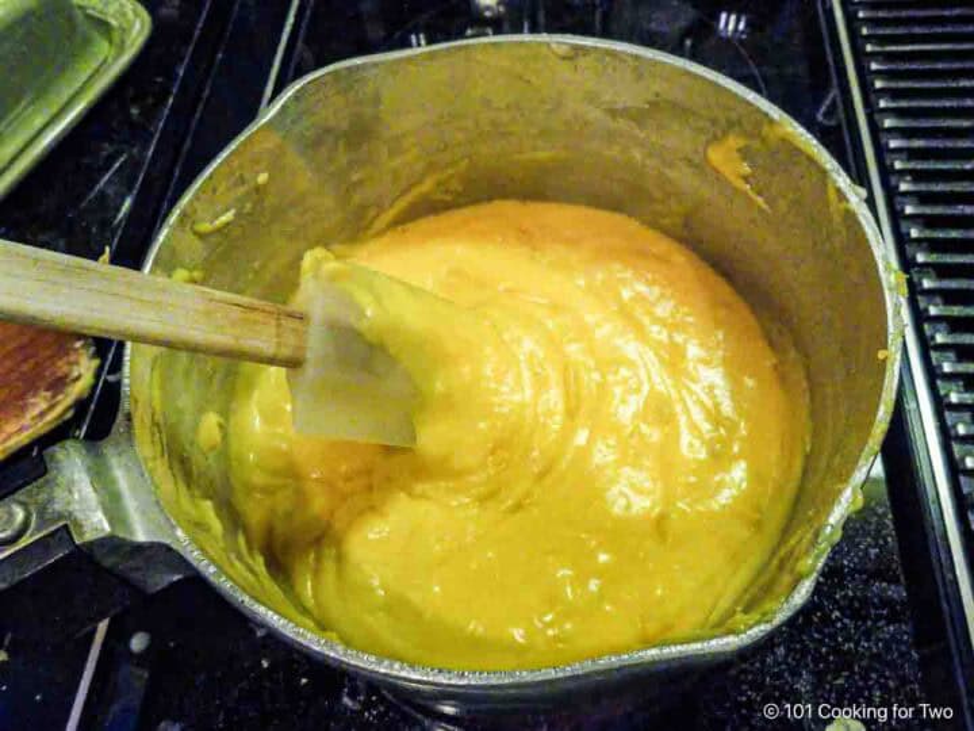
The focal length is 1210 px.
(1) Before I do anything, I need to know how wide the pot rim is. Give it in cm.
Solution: 17.3
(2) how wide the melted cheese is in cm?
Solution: 17.6
